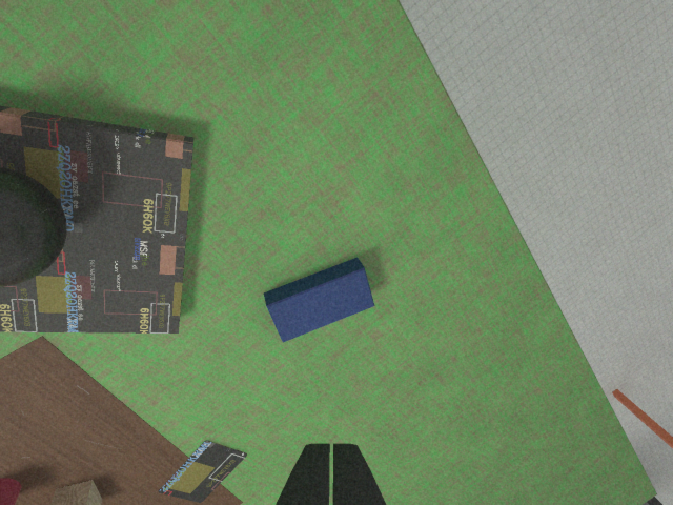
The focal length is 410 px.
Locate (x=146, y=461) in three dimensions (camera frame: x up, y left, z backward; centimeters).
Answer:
(-21.0, 19.1, -41.2)

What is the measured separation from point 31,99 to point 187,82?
0.09 metres

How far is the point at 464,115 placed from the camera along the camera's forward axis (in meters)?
1.23

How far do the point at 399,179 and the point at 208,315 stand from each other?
0.659 ft

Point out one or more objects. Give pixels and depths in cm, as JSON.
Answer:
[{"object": "book", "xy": [106, 223], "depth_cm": 28.0}, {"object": "block", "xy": [319, 299], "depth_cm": 35.2}, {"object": "card", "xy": [203, 471], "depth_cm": 44.0}]

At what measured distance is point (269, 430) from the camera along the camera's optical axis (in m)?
0.44

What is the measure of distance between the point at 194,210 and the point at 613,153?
1.61 meters

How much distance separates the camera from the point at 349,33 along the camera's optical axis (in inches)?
11.17

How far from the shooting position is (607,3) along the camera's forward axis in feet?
3.91

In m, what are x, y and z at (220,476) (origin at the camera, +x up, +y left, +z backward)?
(-0.246, 0.128, -0.450)

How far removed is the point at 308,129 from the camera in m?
0.31

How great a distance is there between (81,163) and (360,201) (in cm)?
20.1

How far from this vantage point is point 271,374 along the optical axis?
405 mm

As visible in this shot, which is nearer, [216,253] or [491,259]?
[216,253]

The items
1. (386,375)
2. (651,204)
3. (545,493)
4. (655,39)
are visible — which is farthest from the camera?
(651,204)

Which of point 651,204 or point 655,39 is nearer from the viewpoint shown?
point 655,39

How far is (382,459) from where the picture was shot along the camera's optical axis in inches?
20.44

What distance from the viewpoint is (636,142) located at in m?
1.46
